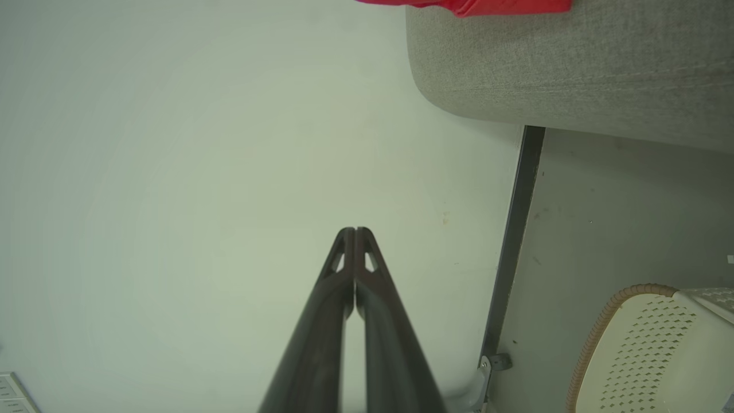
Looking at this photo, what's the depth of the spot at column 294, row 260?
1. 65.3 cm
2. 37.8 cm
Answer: 1.
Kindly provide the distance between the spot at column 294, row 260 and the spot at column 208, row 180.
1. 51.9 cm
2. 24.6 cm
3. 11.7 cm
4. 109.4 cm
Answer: 2.
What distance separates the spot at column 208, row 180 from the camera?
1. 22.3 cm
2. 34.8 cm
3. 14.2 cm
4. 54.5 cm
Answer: 4.
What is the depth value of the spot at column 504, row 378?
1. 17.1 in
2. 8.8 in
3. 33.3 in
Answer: 3.
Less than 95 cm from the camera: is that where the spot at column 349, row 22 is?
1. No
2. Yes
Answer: 2.
